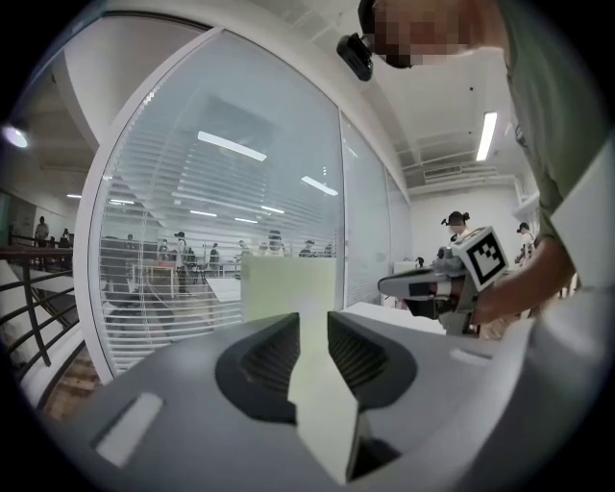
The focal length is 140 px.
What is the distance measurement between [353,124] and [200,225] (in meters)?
1.496

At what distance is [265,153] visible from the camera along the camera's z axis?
20.49 inches

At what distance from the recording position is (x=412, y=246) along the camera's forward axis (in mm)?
2903

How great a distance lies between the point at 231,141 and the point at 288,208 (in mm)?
340

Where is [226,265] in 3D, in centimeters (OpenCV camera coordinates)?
(-25.7, 7.1, 41.9)

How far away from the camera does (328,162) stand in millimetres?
789

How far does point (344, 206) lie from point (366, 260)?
460mm

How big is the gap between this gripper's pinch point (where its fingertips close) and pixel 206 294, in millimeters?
414

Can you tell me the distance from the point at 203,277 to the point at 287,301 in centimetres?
29.5

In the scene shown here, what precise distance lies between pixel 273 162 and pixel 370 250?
93.8cm

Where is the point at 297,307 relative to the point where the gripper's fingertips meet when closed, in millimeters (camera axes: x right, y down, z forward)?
(-28, 71, 155)

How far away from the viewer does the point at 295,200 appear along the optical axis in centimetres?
62.2

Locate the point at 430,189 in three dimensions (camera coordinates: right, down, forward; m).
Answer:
(2.649, -1.158, 2.464)

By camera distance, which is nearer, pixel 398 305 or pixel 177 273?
pixel 177 273

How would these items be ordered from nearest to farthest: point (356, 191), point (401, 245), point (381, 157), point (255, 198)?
point (255, 198) < point (356, 191) < point (381, 157) < point (401, 245)

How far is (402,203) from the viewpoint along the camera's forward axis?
2.262 meters

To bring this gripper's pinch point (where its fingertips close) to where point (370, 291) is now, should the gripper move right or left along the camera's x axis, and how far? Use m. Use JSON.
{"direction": "right", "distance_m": 0.496}

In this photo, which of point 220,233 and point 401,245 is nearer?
point 220,233

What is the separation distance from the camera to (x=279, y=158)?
1.854ft

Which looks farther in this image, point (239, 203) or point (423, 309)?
point (239, 203)

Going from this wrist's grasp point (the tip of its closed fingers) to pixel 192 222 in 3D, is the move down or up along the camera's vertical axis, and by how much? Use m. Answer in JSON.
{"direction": "up", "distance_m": 0.114}

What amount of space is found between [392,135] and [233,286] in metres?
3.227

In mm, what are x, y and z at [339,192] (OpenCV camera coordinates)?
(193, -311, 847)

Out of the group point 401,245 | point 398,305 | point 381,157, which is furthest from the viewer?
point 401,245

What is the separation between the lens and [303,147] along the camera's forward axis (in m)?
0.661

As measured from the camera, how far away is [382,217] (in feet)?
4.528

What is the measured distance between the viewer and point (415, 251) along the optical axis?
9.398 ft
